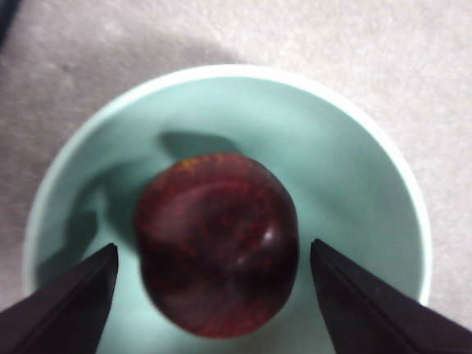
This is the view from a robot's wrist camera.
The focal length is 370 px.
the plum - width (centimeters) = 5
